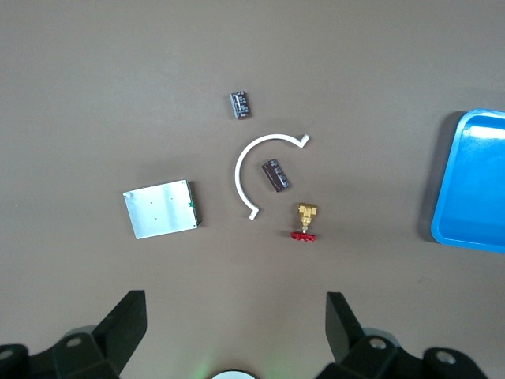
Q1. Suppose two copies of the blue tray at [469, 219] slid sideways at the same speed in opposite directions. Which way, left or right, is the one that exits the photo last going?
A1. Left.

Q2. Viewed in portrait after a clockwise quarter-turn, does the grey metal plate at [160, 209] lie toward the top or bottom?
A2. Top.

